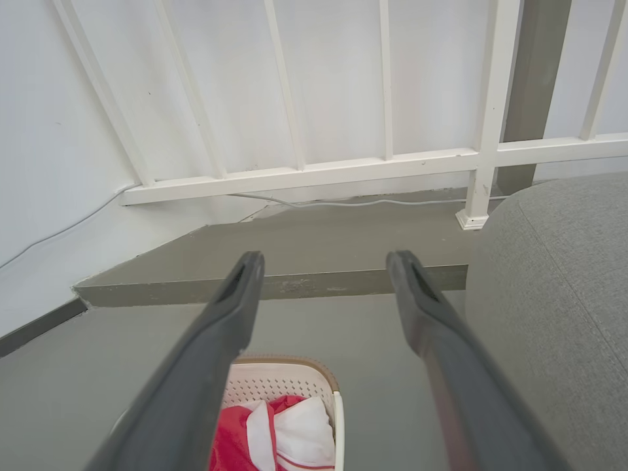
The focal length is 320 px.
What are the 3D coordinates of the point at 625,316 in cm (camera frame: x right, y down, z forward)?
(23.9, 6.2, 23.4)

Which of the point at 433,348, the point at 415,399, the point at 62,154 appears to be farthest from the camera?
the point at 62,154

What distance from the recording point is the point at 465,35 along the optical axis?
2.484ft

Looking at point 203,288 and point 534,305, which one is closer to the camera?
point 534,305

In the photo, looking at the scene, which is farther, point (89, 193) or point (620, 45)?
point (89, 193)

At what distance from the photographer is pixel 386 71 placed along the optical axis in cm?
59.9

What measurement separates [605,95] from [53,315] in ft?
4.420

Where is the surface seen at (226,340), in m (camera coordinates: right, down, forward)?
(-0.022, 0.026, 0.081)

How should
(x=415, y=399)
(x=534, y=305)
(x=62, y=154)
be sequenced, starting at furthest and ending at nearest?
(x=62, y=154)
(x=415, y=399)
(x=534, y=305)

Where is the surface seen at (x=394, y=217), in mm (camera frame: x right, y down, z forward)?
(216, -49, 851)

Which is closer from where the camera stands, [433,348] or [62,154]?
[433,348]

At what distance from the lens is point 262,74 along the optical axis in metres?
0.848

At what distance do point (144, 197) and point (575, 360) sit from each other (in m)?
0.864

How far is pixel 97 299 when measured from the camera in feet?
2.742

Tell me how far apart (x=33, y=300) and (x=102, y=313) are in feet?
0.517

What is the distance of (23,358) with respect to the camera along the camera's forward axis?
0.744 m

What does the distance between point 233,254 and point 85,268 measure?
1.274 ft

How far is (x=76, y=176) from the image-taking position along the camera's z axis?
727mm

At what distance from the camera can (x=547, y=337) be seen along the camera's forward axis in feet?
0.911

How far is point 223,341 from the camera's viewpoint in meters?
0.080

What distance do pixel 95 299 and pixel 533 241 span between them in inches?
38.04

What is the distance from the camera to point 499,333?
1.195 feet

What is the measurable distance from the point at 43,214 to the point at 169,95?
403mm
